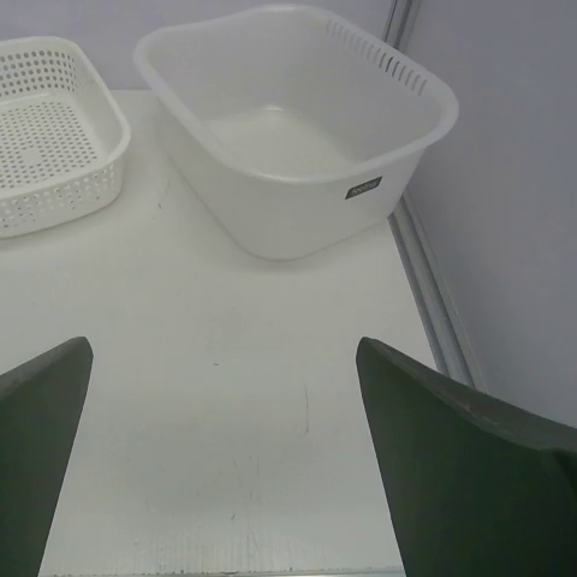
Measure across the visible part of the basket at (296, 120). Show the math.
Actual size ≈ 30.8 cm
Edges: (177, 165), (417, 64)
Size in pixels = √((417 − 177)² + (165 − 64)²) = 260 px
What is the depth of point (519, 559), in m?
0.070
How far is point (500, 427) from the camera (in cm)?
7.7
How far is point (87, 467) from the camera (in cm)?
40.5
